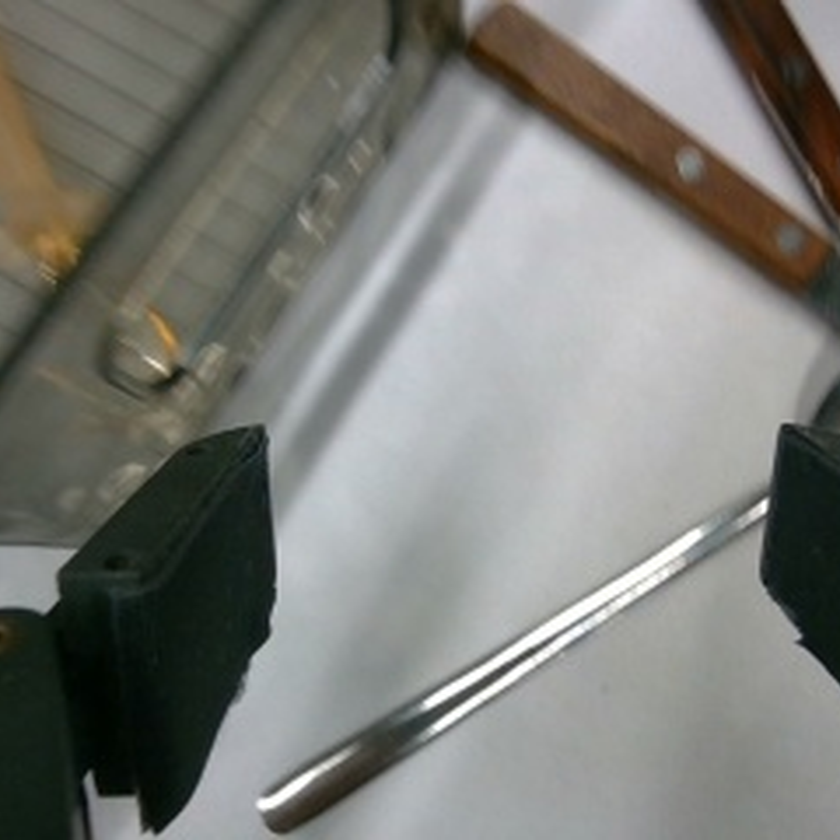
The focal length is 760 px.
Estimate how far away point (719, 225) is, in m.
0.170
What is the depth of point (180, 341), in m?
0.132
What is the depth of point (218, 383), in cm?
15.8
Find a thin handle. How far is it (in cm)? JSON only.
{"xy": [558, 78], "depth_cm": 17.4}
